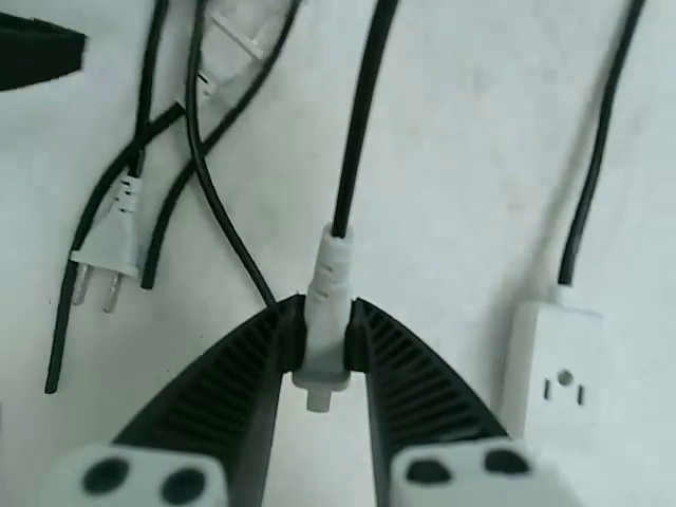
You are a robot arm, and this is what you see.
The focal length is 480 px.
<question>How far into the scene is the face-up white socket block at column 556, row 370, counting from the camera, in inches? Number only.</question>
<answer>7.0</answer>
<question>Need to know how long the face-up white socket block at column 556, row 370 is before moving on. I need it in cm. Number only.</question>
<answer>5.1</answer>
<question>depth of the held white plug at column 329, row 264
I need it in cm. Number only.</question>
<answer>11.9</answer>
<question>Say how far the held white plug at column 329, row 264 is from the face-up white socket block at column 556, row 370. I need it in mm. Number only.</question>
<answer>110</answer>
